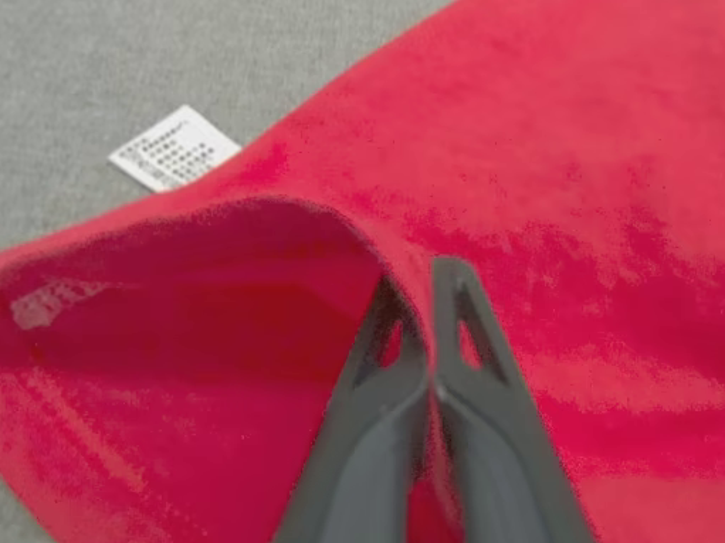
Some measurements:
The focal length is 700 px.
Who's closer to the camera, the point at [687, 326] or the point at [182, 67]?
point at [687, 326]

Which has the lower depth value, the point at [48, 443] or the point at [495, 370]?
point at [495, 370]

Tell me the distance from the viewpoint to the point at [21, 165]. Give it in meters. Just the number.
0.183

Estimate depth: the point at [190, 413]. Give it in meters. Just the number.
0.142

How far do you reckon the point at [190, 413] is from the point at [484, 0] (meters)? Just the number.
0.137

